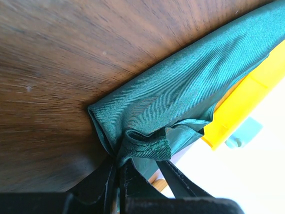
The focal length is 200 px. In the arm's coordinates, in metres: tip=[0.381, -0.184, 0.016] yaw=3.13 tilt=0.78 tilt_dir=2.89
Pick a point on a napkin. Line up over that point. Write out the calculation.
Napkin: at (178, 95)
Where the gripper would land: (116, 150)
Error right in the picture ≈ 0.046 m
Error up in the picture ≈ 0.038 m
Picture right, in the arm's axes = (cos(yaw), sin(yaw)) = (cos(3.13), sin(3.13)) = (-1.000, 0.012)
Picture up, in the arm's axes = (-sin(yaw), cos(yaw)) = (-0.012, -1.000)
Move = error right × picture right + error up × picture up = 0.046 × (-1.000, 0.012) + 0.038 × (-0.012, -1.000) = (-0.046, -0.037) m
Goal = tip + move = (0.381, -0.184) + (-0.046, -0.037) = (0.335, -0.221) m
Length of the move = √((-0.046)² + (-0.037)²) = 0.059 m
Already lined up (within 0.02 m)? 0.059 ≥ 0.02, so no
